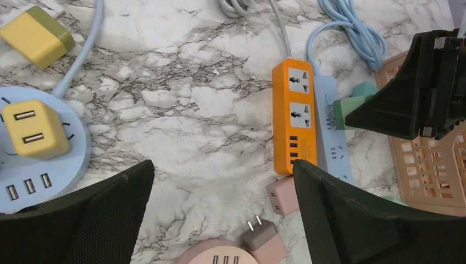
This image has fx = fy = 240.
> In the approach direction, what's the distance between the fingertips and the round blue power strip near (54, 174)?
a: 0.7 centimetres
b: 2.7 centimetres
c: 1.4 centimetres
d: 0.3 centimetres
b
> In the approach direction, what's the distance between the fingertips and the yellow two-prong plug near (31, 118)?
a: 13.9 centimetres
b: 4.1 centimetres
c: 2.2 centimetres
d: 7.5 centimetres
b
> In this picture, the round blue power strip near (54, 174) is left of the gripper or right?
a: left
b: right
a
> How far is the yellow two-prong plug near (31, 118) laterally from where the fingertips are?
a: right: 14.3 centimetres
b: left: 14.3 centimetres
b
